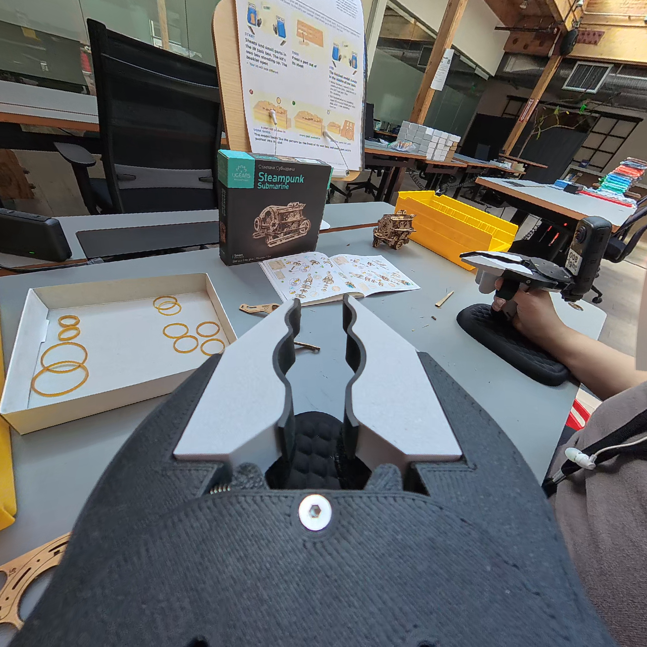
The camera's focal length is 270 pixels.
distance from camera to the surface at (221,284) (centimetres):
43
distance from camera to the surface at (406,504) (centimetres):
5
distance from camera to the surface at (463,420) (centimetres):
7
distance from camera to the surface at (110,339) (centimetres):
31
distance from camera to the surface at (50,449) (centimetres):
22
